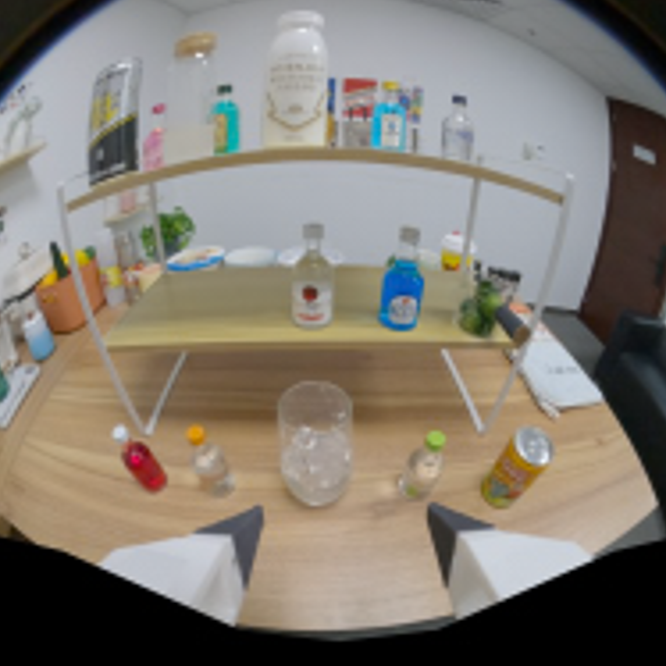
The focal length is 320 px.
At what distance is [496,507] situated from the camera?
0.933 ft

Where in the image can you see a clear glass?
(315, 443)

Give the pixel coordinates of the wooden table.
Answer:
[83, 479]

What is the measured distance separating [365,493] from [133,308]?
370 millimetres

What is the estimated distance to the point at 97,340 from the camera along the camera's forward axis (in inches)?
10.57

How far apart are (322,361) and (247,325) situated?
227 mm

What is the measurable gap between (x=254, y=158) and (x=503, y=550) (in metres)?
0.258

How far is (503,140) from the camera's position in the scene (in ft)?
5.326

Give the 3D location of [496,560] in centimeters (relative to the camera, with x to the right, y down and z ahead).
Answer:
(4.8, 6.5, 6.2)

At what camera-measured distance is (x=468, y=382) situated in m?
0.477

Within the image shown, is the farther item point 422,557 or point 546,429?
point 546,429

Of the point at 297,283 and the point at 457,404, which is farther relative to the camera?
the point at 457,404

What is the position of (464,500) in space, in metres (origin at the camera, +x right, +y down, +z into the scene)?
(0.154, 0.191, 0.300)

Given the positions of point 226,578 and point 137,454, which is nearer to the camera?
point 226,578

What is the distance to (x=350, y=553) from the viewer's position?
25.2cm

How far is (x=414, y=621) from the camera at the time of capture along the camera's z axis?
187 millimetres

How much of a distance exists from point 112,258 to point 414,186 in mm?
1821

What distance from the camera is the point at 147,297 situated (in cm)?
37.4

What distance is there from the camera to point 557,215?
6.249 feet
